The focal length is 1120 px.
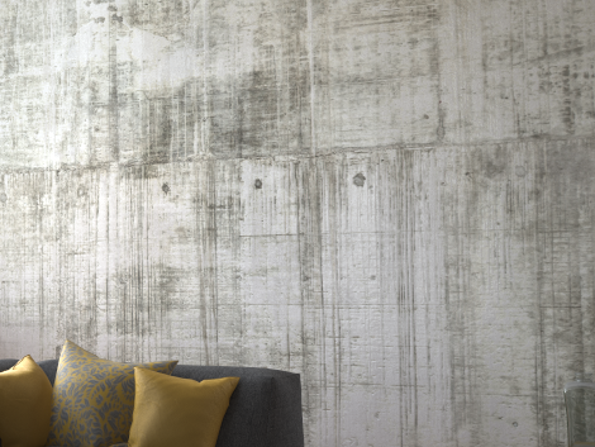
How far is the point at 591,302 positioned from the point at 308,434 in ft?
5.49

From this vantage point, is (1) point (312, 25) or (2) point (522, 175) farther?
(1) point (312, 25)

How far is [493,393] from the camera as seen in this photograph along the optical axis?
592cm

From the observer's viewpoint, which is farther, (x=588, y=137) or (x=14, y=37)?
(x=14, y=37)

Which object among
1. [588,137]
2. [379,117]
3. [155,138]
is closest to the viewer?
[588,137]

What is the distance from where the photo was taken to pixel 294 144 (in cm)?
638

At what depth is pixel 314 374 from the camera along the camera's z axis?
6.27 m

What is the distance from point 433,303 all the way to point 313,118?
1225 millimetres

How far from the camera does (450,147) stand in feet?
19.9

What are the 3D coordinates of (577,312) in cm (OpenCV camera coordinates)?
(139, 44, 578)

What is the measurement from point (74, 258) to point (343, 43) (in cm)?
212

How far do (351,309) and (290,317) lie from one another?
1.18 feet

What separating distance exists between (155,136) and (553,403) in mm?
2717

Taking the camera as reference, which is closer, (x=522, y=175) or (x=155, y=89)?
(x=522, y=175)

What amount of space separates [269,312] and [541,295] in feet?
4.90

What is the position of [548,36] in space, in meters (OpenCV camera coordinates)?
(1.27, -0.96, 5.90)

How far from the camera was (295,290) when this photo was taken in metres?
6.33

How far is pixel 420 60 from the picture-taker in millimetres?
6133

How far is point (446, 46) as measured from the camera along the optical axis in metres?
6.09

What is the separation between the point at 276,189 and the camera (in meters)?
6.40

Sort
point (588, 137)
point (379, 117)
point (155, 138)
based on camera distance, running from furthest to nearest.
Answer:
point (155, 138) → point (379, 117) → point (588, 137)

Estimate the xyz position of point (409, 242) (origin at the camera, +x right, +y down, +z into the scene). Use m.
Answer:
(0.59, 0.10, 6.11)

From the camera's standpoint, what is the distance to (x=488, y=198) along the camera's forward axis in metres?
5.97
